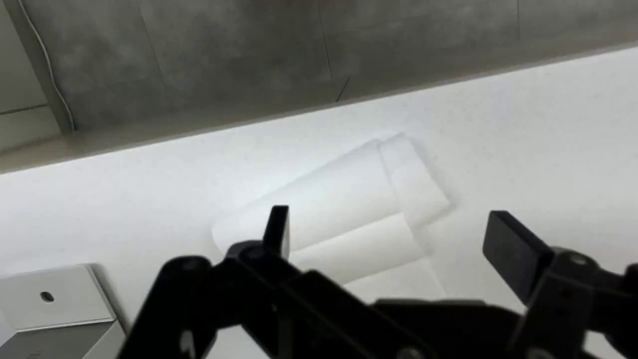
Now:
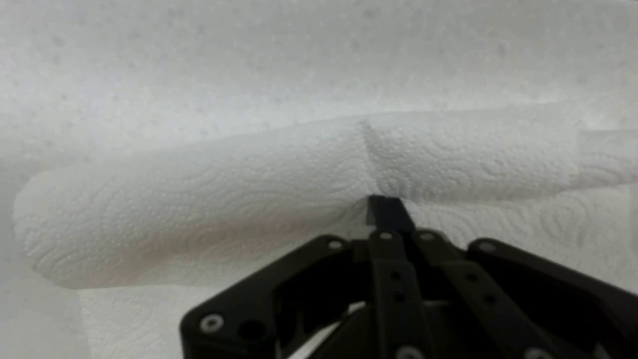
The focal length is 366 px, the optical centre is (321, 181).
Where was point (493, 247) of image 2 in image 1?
on the gripper
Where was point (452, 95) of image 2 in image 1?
[340, 148]
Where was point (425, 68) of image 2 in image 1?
[326, 143]
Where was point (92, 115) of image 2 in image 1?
[228, 200]
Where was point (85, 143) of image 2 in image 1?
[229, 210]
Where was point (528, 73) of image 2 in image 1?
[361, 131]
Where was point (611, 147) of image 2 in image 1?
[402, 144]
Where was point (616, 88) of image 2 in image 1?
[394, 123]
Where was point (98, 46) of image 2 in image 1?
[224, 177]
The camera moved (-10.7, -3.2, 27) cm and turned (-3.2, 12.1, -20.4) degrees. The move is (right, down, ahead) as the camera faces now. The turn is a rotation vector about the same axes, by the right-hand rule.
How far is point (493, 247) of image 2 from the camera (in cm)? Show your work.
In image 1: it moves with the camera, so can't triangulate
Depth ≈ 11.9 cm
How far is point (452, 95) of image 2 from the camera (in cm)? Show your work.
In image 1: (340, 148)
Lens distortion: small
With the camera's turn undone = (340, 148) rotated by (3.2, -12.1, 20.4) degrees = (278, 122)
Disparity in x = 278 - 452 = -174 px
Pixels from centre = 278 - 321 = -43 px
Depth = (focal length * move right - pixels from centre * move ahead) / disparity = (366 * (-10.7) - (-43) * 27) / (-174) = (-3916.2 - (-1161)) / (-174) = -2755.2 / (-174) = 15.8 cm
